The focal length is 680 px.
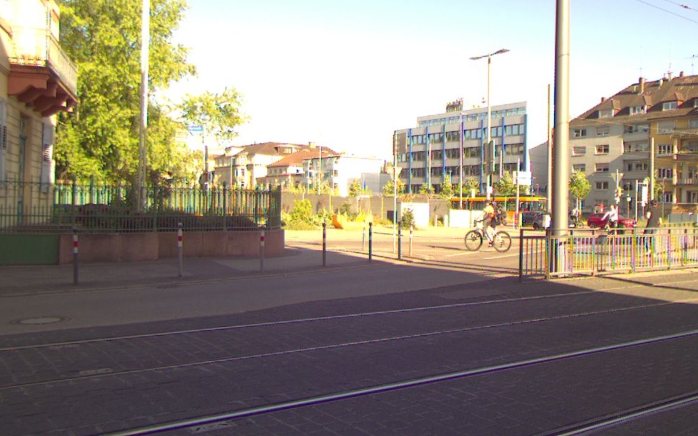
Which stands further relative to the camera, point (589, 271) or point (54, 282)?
point (589, 271)

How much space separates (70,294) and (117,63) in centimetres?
4367

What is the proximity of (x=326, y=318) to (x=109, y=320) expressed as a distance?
2468 millimetres

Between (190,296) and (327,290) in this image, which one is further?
(327,290)

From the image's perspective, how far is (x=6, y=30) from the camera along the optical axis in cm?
1658

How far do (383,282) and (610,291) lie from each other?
12.7ft

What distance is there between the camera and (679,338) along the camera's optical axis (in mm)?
7086

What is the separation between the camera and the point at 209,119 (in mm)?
58893

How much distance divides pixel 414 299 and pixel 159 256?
838cm

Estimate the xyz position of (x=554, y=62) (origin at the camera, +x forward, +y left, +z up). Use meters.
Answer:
(13.66, -4.16, 3.03)

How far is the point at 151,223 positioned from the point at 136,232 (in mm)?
402

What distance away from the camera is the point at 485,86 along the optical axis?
33373 mm

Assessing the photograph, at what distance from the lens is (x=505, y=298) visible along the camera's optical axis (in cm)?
1013

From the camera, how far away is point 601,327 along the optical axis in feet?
24.9

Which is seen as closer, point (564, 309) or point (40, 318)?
point (40, 318)

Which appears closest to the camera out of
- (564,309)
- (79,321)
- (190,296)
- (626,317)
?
(79,321)

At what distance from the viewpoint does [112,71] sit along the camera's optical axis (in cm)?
5017

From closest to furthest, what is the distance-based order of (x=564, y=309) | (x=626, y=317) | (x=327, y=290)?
1. (x=626, y=317)
2. (x=564, y=309)
3. (x=327, y=290)

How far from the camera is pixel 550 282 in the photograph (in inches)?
471

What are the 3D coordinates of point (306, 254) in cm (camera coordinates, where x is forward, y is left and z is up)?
(1779, 111, -91)

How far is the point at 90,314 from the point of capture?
28.6ft

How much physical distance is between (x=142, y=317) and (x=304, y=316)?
1.90 meters

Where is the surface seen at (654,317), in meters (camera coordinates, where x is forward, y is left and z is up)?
(8.36, -3.78, -1.18)
